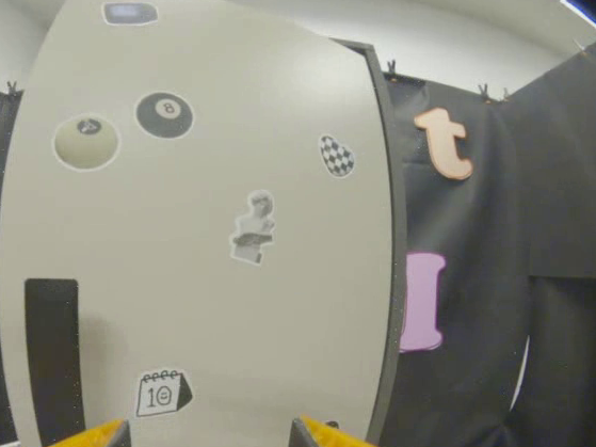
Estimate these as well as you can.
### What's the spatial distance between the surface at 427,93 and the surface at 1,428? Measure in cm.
196.4

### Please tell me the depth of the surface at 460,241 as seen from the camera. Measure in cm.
95.3

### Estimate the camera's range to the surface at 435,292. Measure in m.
0.926

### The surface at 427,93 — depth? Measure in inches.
40.8

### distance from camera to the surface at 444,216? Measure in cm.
96.6

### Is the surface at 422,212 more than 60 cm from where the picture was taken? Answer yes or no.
Yes

